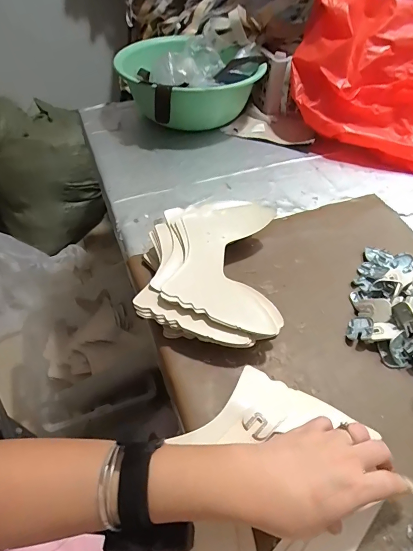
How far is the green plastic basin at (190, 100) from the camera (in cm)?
78.6
